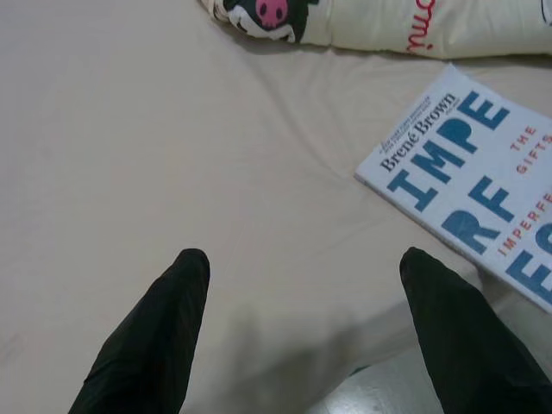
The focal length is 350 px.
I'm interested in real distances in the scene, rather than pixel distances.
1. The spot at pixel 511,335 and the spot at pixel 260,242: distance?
26.9 cm.
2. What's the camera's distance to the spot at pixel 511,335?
6.8 cm.
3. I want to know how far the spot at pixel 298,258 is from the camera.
31.7 cm.
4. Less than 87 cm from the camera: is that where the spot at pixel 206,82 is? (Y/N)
Y.
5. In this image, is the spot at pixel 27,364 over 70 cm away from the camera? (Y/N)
N.
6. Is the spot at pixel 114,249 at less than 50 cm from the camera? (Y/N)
Y.
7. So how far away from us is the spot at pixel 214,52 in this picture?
47.5 cm.
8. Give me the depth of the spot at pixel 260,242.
32.9 cm.
